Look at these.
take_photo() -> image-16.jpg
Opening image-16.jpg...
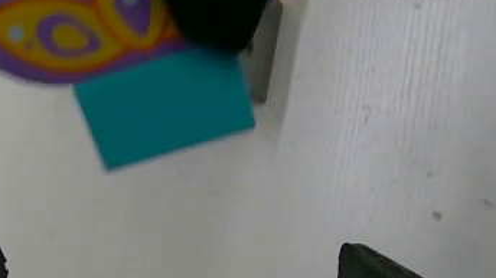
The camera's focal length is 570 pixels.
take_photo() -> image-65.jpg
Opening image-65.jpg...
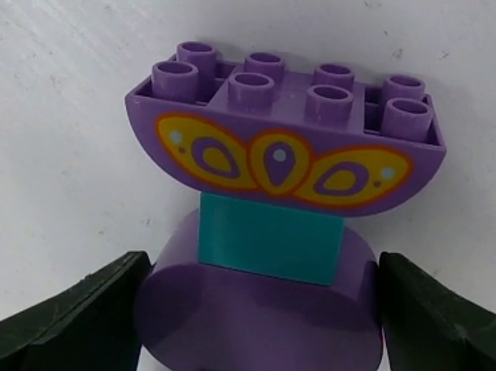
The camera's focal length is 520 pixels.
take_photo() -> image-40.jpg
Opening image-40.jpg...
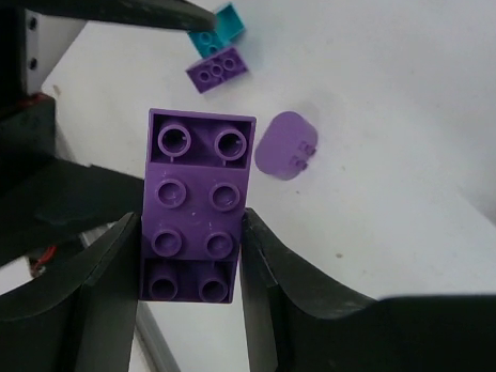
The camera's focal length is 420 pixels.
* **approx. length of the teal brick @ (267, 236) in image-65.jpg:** 1.2 inches.
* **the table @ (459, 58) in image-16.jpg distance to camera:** 13.0 inches.
